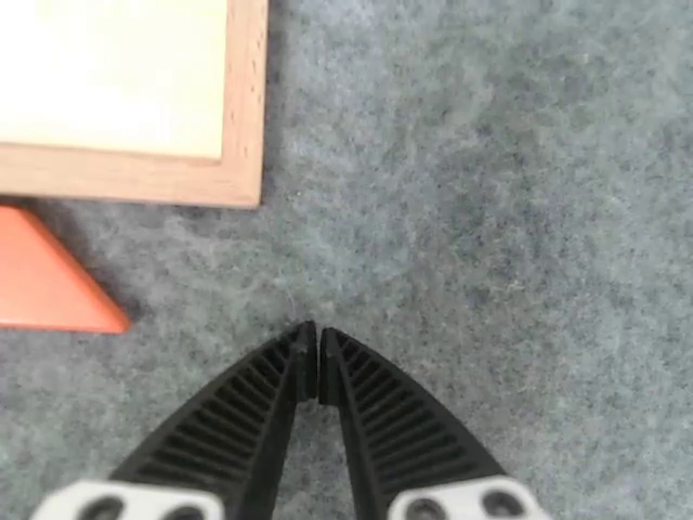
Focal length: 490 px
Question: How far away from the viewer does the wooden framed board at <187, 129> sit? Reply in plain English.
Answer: 0.119 m or so.

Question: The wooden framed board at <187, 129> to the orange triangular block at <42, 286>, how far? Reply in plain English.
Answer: Approximately 0.048 m.

